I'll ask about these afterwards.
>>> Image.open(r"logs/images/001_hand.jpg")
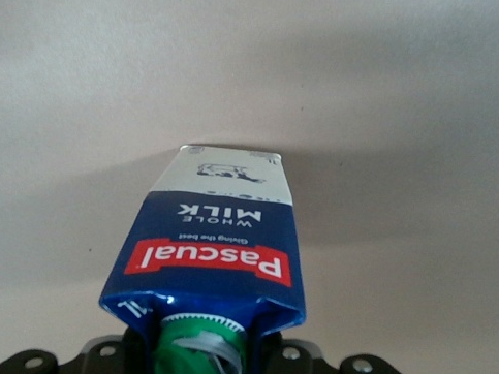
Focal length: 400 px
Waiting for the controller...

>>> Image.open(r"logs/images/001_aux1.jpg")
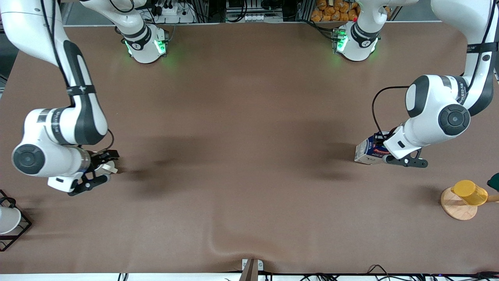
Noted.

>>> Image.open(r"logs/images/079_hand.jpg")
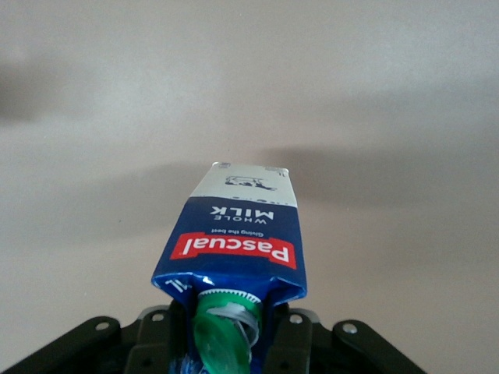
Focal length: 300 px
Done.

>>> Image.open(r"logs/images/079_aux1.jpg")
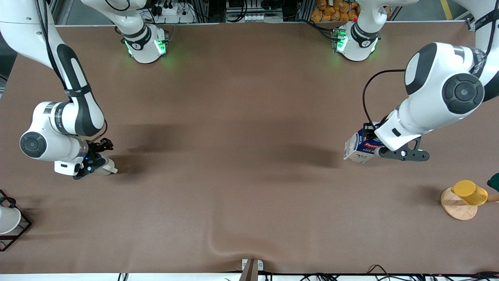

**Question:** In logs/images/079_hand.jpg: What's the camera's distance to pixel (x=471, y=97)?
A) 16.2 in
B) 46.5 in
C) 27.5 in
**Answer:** A

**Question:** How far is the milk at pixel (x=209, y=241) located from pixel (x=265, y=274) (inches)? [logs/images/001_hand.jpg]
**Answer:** 0.9 in

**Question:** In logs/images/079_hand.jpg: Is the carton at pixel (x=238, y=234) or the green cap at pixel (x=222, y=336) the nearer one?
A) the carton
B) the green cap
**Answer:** B

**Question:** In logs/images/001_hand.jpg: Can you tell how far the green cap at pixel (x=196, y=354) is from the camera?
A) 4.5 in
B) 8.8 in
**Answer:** A

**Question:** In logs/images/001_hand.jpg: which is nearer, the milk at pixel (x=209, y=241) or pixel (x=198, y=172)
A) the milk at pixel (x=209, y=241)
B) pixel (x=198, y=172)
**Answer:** A

